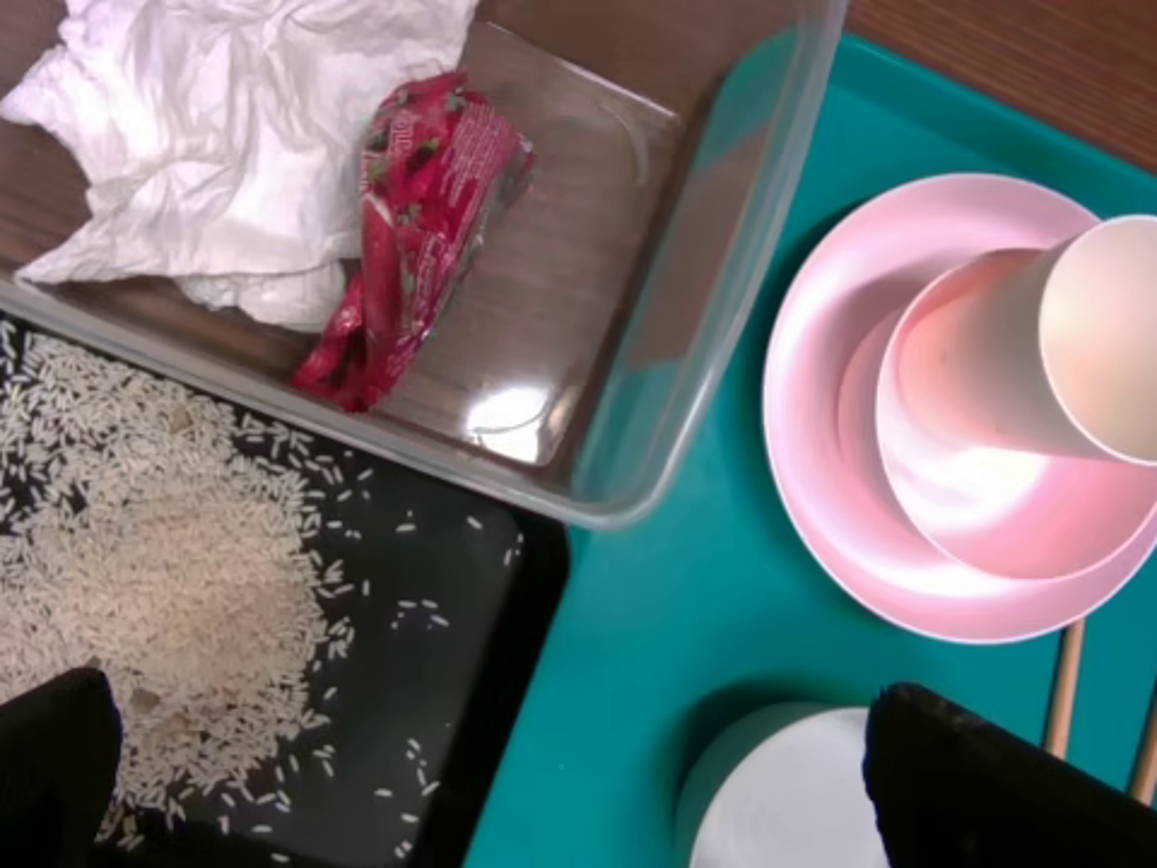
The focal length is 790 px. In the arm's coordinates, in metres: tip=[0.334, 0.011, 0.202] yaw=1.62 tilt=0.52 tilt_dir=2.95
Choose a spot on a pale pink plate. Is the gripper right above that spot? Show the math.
Pale pink plate: pixel (946, 218)
Spot straight below the gripper: (417, 548)
Gap right in the picture ≈ 0.212 m
Gap up in the picture ≈ 0.136 m
Picture right, in the arm's axes = (cos(yaw), sin(yaw)) = (cos(1.62), sin(1.62)) = (-0.049, 0.999)
Picture up, in the arm's axes = (-sin(yaw), cos(yaw)) = (-0.999, -0.049)
Move = gap right × picture right + gap up × picture up = 0.212 × (-0.049, 0.999) + 0.136 × (-0.999, -0.049) = (-0.146, 0.205) m
Target = tip + move = (0.334, 0.011) + (-0.146, 0.205) = (0.188, 0.216) m
Length of the move = √((-0.146)² + 0.205²) = 0.252 m
Lined up (within 0.02 m)? 0.252 ≥ 0.02, so no
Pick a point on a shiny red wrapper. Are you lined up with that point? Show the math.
Shiny red wrapper: pixel (449, 155)
Spot straight below the gripper: (417, 548)
Gap right in the picture ≈ 0.007 m
Gap up in the picture ≈ 0.136 m
Picture right, in the arm's axes = (cos(yaw), sin(yaw)) = (cos(1.62), sin(1.62)) = (-0.049, 0.999)
Picture up, in the arm's axes = (-sin(yaw), cos(yaw)) = (-0.999, -0.049)
Move = gap right × picture right + gap up × picture up = 0.007 × (-0.049, 0.999) + 0.136 × (-0.999, -0.049) = (-0.136, 0.000) m
Target = tip + move = (0.334, 0.011) + (-0.136, 0.000) = (0.198, 0.011) m
Length of the move = √((-0.136)² + 0.000²) = 0.136 m
Lined up (within 0.02 m)? 0.136 ≥ 0.02, so no
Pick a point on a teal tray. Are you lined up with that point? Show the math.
Teal tray: pixel (705, 628)
Spot straight below the gripper: (417, 548)
Gap right in the picture ≈ 0.117 m
Gap up in the picture ≈ -0.032 m
Picture right, in the arm's axes = (cos(yaw), sin(yaw)) = (cos(1.62), sin(1.62)) = (-0.049, 0.999)
Picture up, in the arm's axes = (-sin(yaw), cos(yaw)) = (-0.999, -0.049)
Move = gap right × picture right + gap up × picture up = 0.117 × (-0.049, 0.999) + (-0.032) × (-0.999, -0.049) = (0.026, 0.118) m
Target = tip + move = (0.334, 0.011) + (0.026, 0.118) = (0.360, 0.129) m
Length of the move = √(0.026² + 0.118²) = 0.121 m
Lined up (within 0.02 m)? 0.121 ≥ 0.02, so no
